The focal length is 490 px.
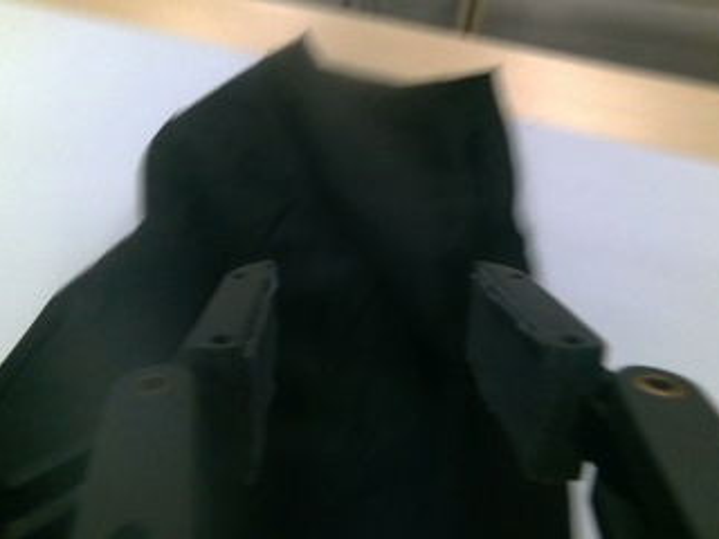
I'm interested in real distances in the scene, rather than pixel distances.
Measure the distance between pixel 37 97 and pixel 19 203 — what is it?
82 millimetres

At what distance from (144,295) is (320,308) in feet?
0.233

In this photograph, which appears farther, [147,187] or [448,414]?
[147,187]

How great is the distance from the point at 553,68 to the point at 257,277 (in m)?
0.309

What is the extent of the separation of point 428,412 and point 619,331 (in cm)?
8.4

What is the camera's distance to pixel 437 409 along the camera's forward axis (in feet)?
0.562

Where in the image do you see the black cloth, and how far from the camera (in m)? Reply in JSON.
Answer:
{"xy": [360, 169], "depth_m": 0.228}

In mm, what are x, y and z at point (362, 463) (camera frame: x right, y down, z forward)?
(1, 64, 160)

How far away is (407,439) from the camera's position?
0.165 meters

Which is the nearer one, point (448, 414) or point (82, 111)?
point (448, 414)

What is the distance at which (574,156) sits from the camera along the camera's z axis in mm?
252

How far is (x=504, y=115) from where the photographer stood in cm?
26.4

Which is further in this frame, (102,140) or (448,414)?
(102,140)

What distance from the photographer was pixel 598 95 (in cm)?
31.7

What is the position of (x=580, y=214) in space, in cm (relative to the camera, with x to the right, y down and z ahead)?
(10.0, -2.5, 22.8)

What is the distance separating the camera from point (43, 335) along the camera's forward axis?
178 millimetres

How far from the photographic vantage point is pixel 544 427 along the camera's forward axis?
74mm

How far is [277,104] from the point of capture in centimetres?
24.9
